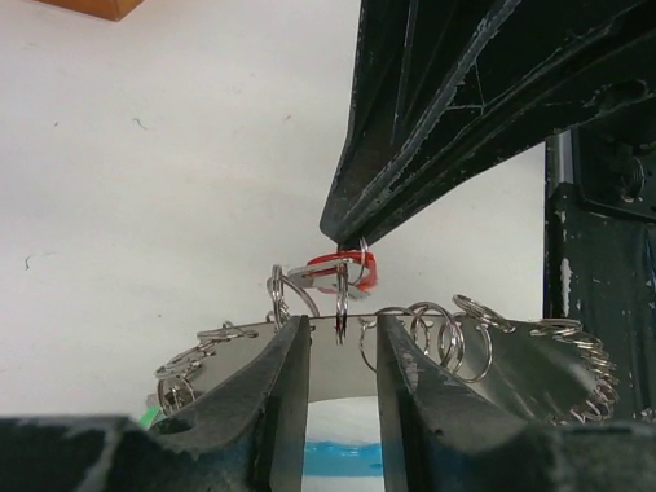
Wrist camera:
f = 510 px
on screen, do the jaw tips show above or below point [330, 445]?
Above.

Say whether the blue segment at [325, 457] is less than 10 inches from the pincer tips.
Yes.

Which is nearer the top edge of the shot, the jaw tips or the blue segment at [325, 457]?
The jaw tips.

